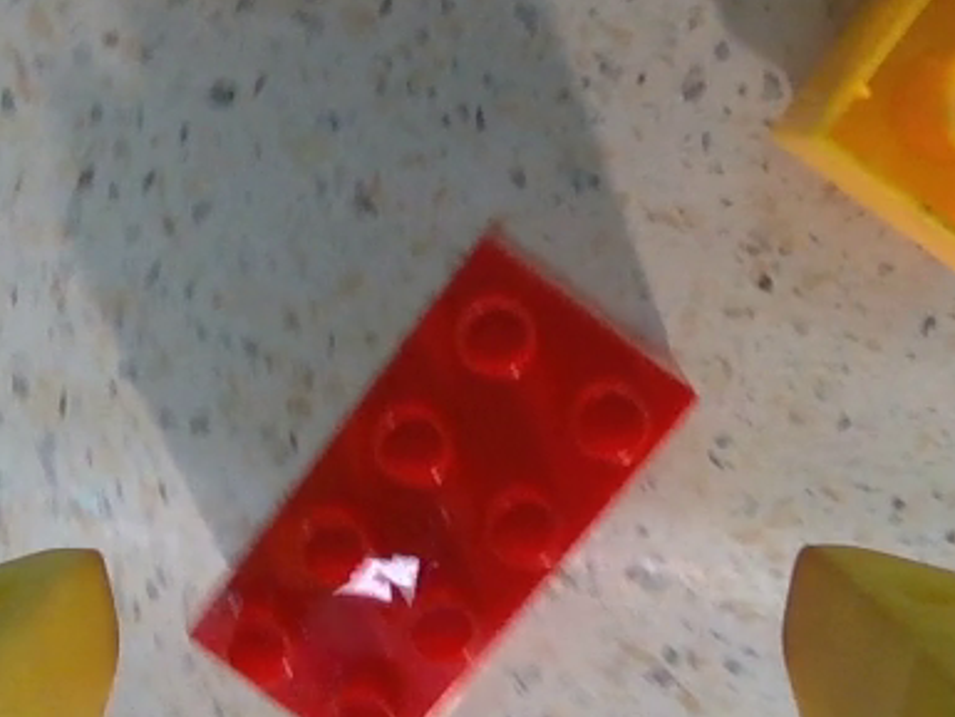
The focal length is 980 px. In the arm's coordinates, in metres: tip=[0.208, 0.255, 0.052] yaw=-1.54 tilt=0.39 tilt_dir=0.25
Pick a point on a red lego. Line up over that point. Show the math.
Red lego: at (445, 494)
Spot straight below the gripper: (465, 521)
Gap right in the picture: about -0.002 m
Gap up in the picture: about 0.003 m
Picture right, in the arm's axes = (cos(yaw), sin(yaw)) = (cos(-1.54), sin(-1.54)) = (0.031, -1.000)
Picture up, in the arm's axes = (-sin(yaw), cos(yaw)) = (1.000, 0.031)
Move = gap right * picture right + gap up * picture up = -0.002 * (0.031, -1.000) + 0.003 * (1.000, 0.031) = (0.003, 0.002) m
Target = tip + move = (0.208, 0.255) + (0.003, 0.002) = (0.211, 0.257) m
Length of the move = sqrt(0.003^2 + 0.002^2) = 0.004 m
Lined up before moving (within 0.02 m)? 0.004 < 0.02, so yes
